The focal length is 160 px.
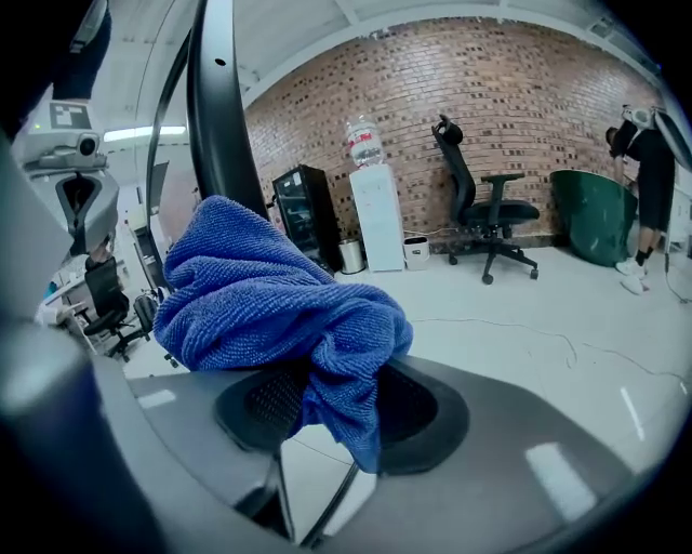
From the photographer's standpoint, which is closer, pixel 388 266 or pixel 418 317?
pixel 418 317

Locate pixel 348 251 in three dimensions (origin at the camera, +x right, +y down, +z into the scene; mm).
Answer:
(89, -179, 1391)

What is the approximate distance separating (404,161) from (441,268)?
94.3cm

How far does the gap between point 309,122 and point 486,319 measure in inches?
82.38

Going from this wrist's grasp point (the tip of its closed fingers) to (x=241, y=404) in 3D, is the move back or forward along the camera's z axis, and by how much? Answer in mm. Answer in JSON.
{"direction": "back", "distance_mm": 61}

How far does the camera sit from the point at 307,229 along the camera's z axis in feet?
4.500

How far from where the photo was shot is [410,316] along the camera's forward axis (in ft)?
2.449

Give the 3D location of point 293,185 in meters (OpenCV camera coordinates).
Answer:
(-0.373, -0.725, 1.253)

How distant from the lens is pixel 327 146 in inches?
53.51

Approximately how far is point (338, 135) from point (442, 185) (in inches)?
40.80

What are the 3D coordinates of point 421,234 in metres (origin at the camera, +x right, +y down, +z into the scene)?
(0.752, -0.347, 1.375)

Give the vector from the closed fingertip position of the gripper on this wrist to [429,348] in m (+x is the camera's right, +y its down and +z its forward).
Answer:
(0.357, 0.240, 0.440)

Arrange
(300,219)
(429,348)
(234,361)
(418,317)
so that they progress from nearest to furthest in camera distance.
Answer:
1. (234,361)
2. (429,348)
3. (418,317)
4. (300,219)

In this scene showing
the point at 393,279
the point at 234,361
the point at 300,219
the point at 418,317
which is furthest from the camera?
the point at 300,219

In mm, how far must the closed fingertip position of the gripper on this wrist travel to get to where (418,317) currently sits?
746

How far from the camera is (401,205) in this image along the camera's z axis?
4.431 feet

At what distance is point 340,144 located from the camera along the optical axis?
130.8cm

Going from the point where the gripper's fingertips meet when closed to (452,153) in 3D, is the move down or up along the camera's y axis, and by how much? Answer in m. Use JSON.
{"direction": "up", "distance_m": 0.802}

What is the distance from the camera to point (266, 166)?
5.562ft

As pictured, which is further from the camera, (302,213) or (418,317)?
(302,213)

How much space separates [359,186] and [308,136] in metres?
0.934

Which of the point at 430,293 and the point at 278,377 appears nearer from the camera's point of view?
the point at 278,377

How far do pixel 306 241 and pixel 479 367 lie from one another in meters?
1.401

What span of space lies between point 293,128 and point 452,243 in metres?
1.972

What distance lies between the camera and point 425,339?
1.956 ft

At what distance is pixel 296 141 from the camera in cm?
143.5

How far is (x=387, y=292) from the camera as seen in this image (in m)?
1.001
